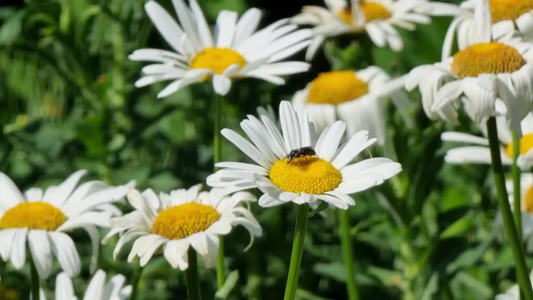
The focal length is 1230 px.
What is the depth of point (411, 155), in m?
0.506
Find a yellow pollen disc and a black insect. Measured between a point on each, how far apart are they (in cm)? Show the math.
Yellow pollen disc: pixel (305, 176), depth ~ 35.7 cm
Black insect: pixel (300, 153), depth ~ 37.1 cm
Offset in the image plane ~ 0.7 cm
Depth offset = 37.1 - 35.7 = 1.4 cm
Straight-line distance = sqrt(offset in the image plane**2 + depth offset**2) = sqrt(0.7**2 + 1.4**2) = 1.6 cm
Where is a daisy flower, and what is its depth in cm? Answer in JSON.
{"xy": [305, 168], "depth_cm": 36.2}
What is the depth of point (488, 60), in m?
0.411
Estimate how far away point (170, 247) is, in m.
0.381
